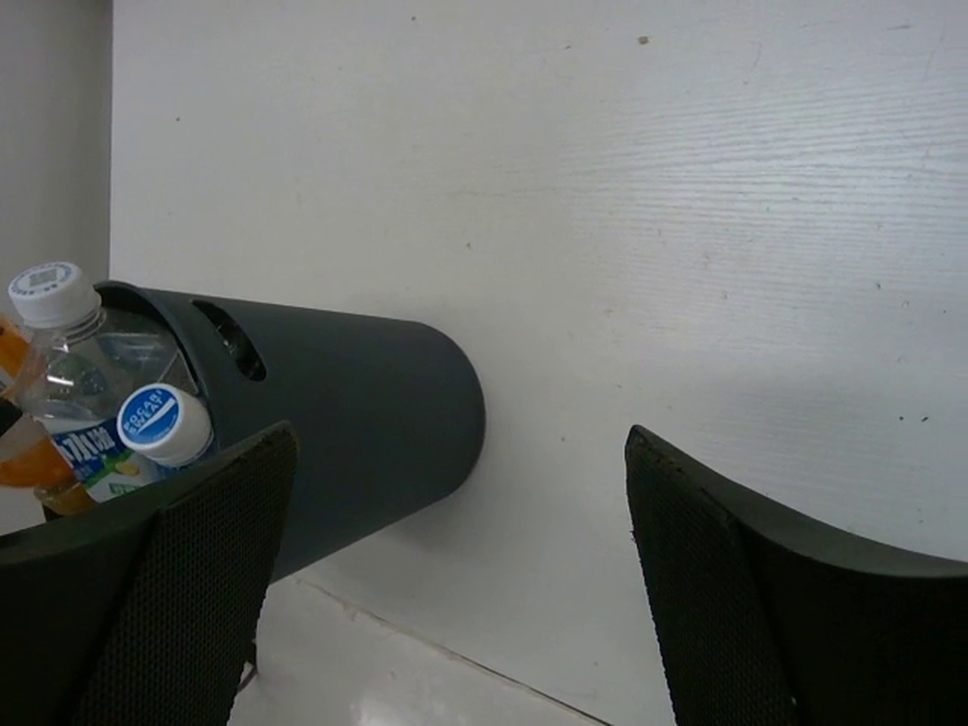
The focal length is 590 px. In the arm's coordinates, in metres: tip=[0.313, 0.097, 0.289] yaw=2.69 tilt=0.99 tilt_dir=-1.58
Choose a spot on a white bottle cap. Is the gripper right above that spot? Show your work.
White bottle cap: pixel (52, 295)
Spot straight below the gripper: (707, 391)
Gap right in the image ≈ -0.218 m
Gap up in the image ≈ 0.046 m
Image right, in the arm's axes = (cos(yaw), sin(yaw)) = (cos(2.69), sin(2.69)) = (-0.900, 0.436)
Image up, in the arm's axes = (-sin(yaw), cos(yaw)) = (-0.436, -0.900)
Move = gap right × image right + gap up × image up = -0.218 × (-0.900, 0.436) + 0.046 × (-0.436, -0.900) = (0.176, -0.136) m
Goal = tip + move = (0.313, 0.097) + (0.176, -0.136) = (0.489, -0.039) m
Length of the move = √(0.176² + (-0.136)²) = 0.222 m
Lined up (within 0.02 m)? 0.222 ≥ 0.02, so no
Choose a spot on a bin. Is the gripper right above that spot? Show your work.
Bin: pixel (381, 400)
Spot straight below the gripper: (707, 391)
Gap right in the image ≈ -0.165 m
Gap up in the image ≈ -0.007 m
Image right, in the arm's axes = (cos(yaw), sin(yaw)) = (cos(2.69), sin(2.69)) = (-0.900, 0.436)
Image up, in the arm's axes = (-sin(yaw), cos(yaw)) = (-0.436, -0.900)
Move = gap right × image right + gap up × image up = -0.165 × (-0.900, 0.436) + (-0.007) × (-0.436, -0.900) = (0.152, -0.066) m
Goal = tip + move = (0.313, 0.097) + (0.152, -0.066) = (0.465, 0.031) m
Length of the move = √(0.152² + (-0.066)²) = 0.166 m
Lined up (within 0.02 m)? 0.166 ≥ 0.02, so no
